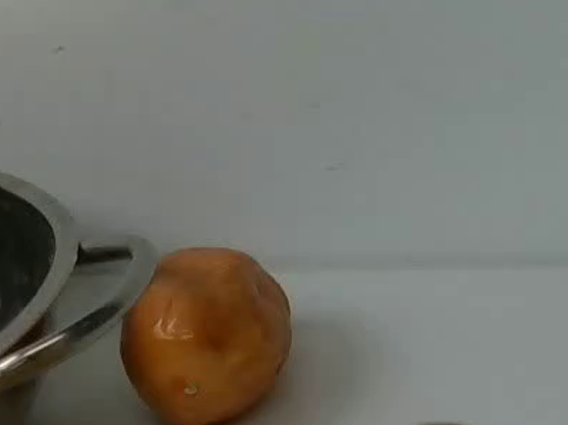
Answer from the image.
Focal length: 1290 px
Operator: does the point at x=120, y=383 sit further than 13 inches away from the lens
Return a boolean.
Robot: True
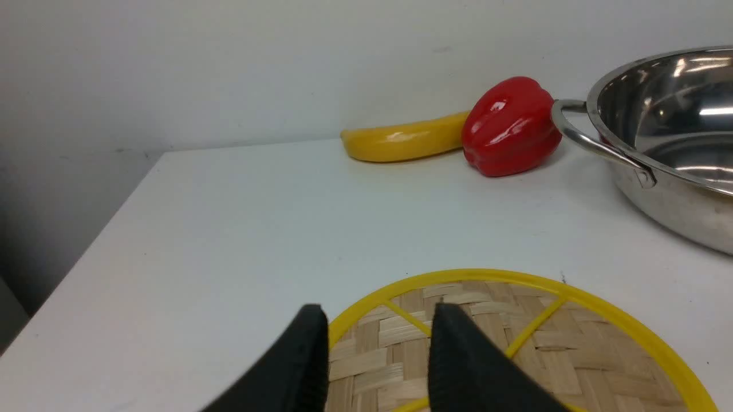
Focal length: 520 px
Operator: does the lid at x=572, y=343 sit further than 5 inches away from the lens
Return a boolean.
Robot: True
